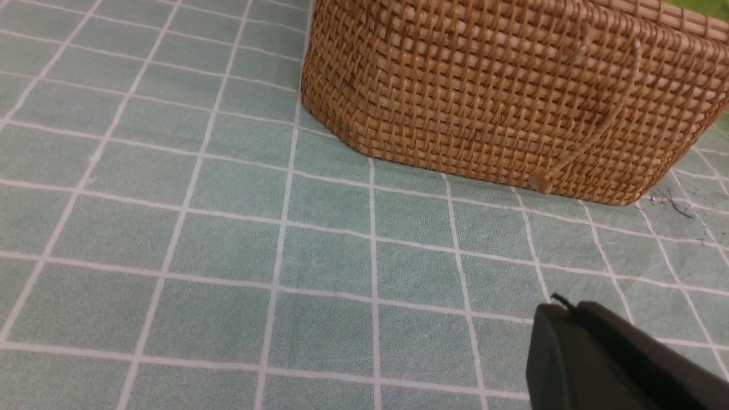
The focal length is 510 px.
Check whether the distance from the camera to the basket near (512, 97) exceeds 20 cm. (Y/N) Y
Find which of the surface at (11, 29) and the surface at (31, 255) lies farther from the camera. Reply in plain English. The surface at (11, 29) is deeper.
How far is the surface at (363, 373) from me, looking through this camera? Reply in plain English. Around 21.9 cm.
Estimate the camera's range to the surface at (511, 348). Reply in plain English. 25.1 cm from the camera.
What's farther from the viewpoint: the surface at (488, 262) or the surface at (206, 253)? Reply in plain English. The surface at (488, 262) sits farther back.
